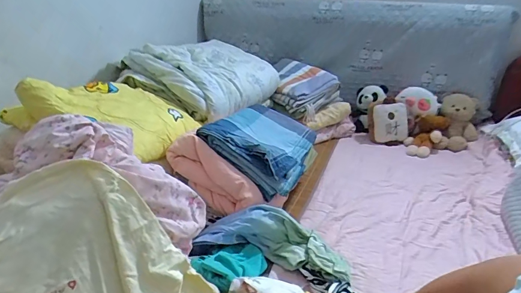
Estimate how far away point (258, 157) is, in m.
1.033
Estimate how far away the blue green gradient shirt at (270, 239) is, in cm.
85.0
